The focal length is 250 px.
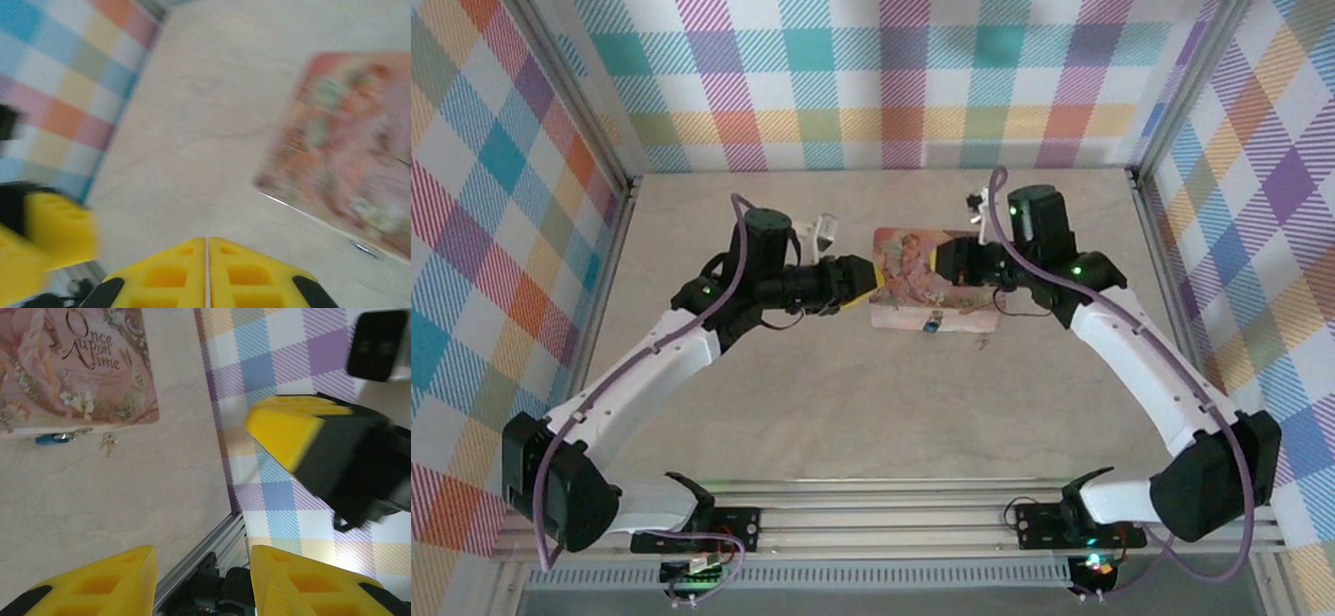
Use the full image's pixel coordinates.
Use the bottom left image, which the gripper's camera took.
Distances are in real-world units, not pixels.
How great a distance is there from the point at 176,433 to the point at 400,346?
430 mm

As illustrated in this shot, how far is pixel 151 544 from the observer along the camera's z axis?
0.44m

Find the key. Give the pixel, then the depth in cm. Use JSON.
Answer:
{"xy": [107, 442], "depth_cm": 38.5}

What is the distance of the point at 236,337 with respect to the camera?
0.69 m

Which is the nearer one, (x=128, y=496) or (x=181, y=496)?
(x=128, y=496)

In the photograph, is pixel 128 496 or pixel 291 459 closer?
pixel 291 459

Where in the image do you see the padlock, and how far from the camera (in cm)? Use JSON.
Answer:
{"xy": [50, 439], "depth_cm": 28.8}

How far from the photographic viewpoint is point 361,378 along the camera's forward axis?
6.90 inches

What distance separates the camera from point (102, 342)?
29.0 centimetres

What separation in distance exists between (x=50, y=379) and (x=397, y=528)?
2.484ft

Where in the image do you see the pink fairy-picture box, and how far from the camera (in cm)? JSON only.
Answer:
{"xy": [77, 365], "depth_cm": 25.9}

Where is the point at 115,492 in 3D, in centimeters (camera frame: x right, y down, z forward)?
(-13.4, 4.6, 39.0)

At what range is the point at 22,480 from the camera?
0.923 ft

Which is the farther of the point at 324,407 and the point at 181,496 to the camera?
the point at 181,496

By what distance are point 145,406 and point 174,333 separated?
321 mm

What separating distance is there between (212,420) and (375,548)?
1.766 ft

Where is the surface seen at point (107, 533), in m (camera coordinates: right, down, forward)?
(-0.139, 0.104, 0.370)

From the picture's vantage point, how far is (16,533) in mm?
271

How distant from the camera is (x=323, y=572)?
0.07 meters

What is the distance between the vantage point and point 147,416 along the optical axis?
0.34 meters
